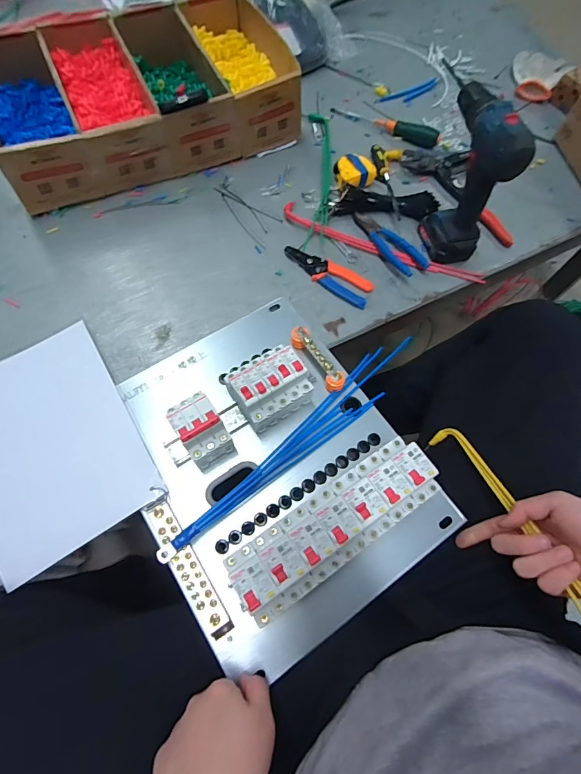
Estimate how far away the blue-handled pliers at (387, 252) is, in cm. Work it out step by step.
Opposite edges: (353, 215), (425, 271)
Actual size across the view ~ 15.5 cm
Size in pixels = sqrt((425 - 353)**2 + (271 - 215)**2) = 91 px
Focal length ~ 400 px
Distance from the camera = focal length * actual size / size in pixels = 400 * 15.5 / 91 = 68.1 cm
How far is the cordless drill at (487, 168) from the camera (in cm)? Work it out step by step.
Opposite edges: (475, 81), (448, 264)
Actual size across the view ~ 29.0 cm
Size in pixels = sqrt((475 - 448)**2 + (264 - 81)**2) = 185 px
Distance from the camera = focal length * actual size / size in pixels = 400 * 29.0 / 185 = 62.7 cm
